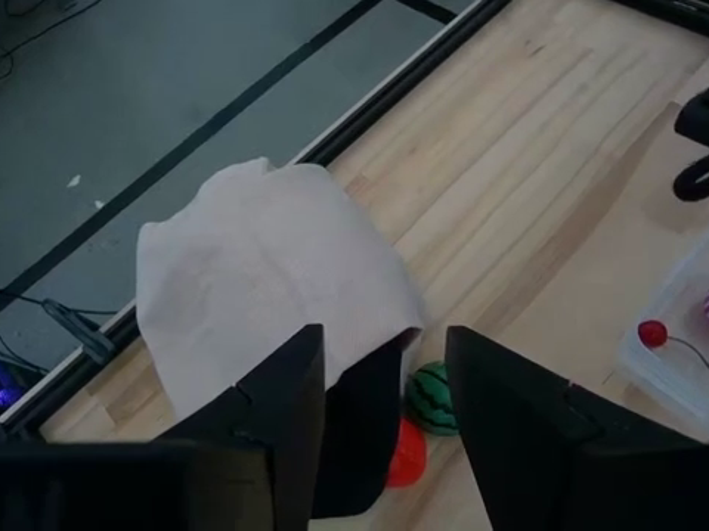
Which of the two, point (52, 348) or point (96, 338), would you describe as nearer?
point (96, 338)

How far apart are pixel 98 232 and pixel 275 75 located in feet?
2.820

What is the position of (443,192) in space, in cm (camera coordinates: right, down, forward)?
(9.9, -8.1, 53.4)

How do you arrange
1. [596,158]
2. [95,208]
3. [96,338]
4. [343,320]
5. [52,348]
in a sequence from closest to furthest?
[343,320]
[96,338]
[596,158]
[52,348]
[95,208]

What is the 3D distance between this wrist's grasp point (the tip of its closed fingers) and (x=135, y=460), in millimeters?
79

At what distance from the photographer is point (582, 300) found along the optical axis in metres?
0.463

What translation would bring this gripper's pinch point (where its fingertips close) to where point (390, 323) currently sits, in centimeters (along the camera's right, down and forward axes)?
(1.1, 1.1, 14.2)

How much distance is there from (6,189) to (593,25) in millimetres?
1882

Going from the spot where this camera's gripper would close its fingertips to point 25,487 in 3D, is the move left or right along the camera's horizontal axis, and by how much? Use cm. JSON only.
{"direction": "left", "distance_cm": 3.2}

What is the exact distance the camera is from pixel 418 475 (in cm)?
37.6

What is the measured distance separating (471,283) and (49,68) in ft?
7.199

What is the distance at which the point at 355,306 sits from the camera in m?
0.258

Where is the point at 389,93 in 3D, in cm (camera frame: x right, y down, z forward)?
(4.2, -21.2, 59.3)

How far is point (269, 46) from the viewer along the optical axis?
1890 mm

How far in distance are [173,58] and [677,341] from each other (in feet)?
6.603

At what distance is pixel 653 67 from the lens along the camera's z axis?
1.920 ft

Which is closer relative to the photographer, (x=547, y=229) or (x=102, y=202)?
(x=547, y=229)

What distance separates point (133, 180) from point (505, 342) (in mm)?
1544

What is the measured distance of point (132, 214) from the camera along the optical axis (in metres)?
1.577

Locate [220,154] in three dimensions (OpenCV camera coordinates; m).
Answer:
(-0.466, -0.388, 1.659)

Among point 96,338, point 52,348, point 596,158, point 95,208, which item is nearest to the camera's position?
point 96,338

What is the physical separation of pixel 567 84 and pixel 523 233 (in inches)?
8.72

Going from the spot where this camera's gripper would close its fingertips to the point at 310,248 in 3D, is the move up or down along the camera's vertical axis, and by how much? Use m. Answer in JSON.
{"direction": "up", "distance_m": 0.030}

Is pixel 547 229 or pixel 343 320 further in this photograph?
pixel 547 229

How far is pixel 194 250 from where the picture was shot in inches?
12.22

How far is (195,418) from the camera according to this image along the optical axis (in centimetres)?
6.5

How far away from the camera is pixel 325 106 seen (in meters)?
1.711
